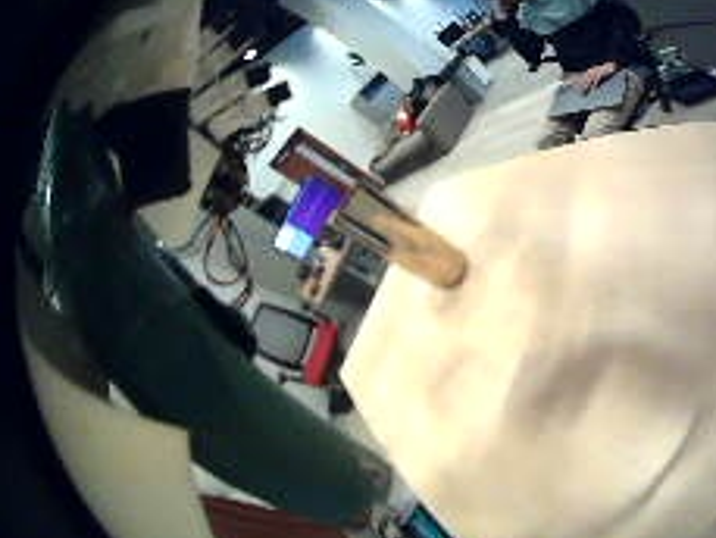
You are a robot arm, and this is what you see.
### I'm trying to figure out if the point at x=583, y=283 or the point at x=298, y=289 is closer to the camera. Which?
The point at x=583, y=283

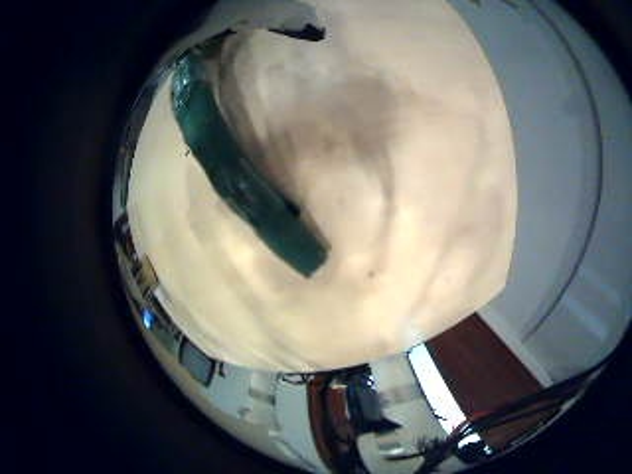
### I'm trying to figure out if the point at x=437, y=97 or the point at x=315, y=81 is closer to the camera. Which?
The point at x=315, y=81

